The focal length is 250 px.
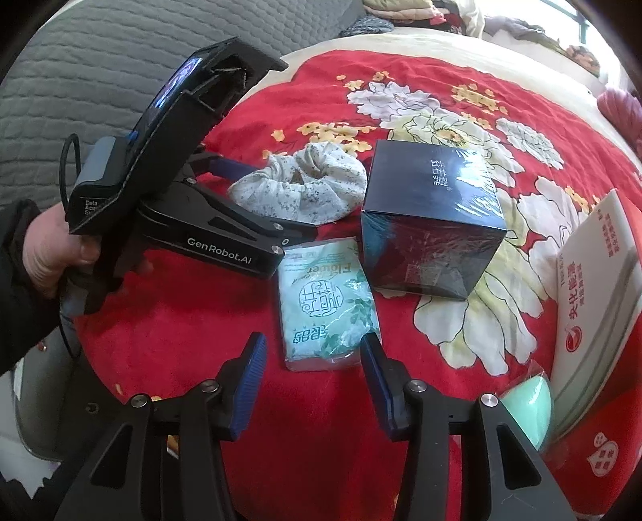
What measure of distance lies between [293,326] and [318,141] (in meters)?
0.20

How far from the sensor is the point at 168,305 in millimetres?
174

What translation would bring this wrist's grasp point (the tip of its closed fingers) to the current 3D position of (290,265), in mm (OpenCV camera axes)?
(-17, -42, 22)

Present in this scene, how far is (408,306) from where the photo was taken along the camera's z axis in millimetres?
154

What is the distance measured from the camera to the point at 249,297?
0.549 feet

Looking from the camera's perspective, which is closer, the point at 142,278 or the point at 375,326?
the point at 375,326

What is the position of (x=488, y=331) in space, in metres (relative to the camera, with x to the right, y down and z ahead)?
(0.110, 0.036, 0.127)

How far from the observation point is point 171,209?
0.10 m

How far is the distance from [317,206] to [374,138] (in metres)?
0.12

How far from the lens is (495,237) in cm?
9.6

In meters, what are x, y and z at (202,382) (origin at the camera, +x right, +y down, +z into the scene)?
(-0.041, 0.039, 0.077)

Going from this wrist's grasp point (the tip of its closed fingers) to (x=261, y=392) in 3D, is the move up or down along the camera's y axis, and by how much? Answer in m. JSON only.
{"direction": "down", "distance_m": 0.033}

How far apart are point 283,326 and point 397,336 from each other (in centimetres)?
7.0

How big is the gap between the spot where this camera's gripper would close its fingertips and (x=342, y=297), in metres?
0.03

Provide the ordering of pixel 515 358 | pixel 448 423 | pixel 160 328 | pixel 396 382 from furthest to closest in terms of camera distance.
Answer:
1. pixel 160 328
2. pixel 515 358
3. pixel 396 382
4. pixel 448 423

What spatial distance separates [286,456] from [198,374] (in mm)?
78

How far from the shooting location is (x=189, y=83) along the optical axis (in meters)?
0.07

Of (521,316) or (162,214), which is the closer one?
(162,214)

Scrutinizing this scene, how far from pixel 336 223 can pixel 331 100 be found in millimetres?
256

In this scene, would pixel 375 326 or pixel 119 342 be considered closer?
pixel 375 326

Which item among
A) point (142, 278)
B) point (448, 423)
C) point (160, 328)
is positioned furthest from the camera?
point (142, 278)

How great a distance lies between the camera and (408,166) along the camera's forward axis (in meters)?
0.12

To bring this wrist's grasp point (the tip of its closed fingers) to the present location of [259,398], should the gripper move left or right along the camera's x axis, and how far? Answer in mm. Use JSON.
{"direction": "left", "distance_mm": 35}

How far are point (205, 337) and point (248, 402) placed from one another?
90 mm

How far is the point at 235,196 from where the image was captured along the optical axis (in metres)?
0.18

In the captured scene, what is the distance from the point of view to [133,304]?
182 millimetres

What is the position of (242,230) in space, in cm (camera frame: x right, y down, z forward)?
(-3.9, -2.3, 12.5)
